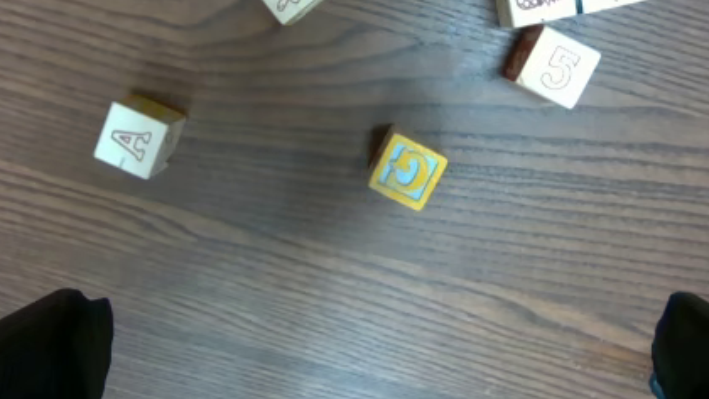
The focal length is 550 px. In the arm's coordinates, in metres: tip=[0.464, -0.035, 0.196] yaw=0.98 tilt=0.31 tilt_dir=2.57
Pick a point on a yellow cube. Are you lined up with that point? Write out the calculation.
Yellow cube: at (411, 164)
Where the gripper would land: (363, 137)
Offset right in the image ≈ 0.024 m
Offset up in the image ≈ -0.008 m
Image right, in the arm's axes = (cos(yaw), sin(yaw)) = (cos(0.98), sin(0.98)) = (0.557, 0.830)
Image up, in the arm's axes = (-sin(yaw), cos(yaw)) = (-0.830, 0.557)
Move = offset right · image right + offset up · image up = 0.024 · (0.557, 0.830) + (-0.008) · (-0.830, 0.557) = (0.020, 0.015) m
Target = tip + move = (0.464, -0.035) + (0.020, 0.015) = (0.484, -0.020) m
Distance to move = √(0.020² + 0.015²) = 0.025 m
Lined up (within 0.02 m)? 0.025 ≥ 0.02, so no
